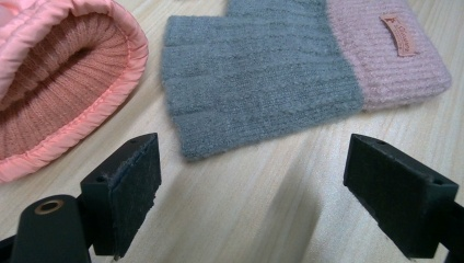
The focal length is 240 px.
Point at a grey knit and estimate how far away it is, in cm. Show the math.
Pixel: (259, 82)
Endpoints: (166, 93), (336, 45)
Span in pixels = √((336 − 166)² + (93 − 45)²) = 177 px
Real span ≈ 10.5 cm
Distance from the camera = focal length × real span ÷ span in pixels = 240 × 10.5 ÷ 177 = 14.2 cm
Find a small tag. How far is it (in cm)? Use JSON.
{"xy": [398, 29], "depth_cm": 14.8}
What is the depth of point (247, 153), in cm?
12.3
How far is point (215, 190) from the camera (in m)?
0.114
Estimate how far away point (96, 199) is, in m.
0.059
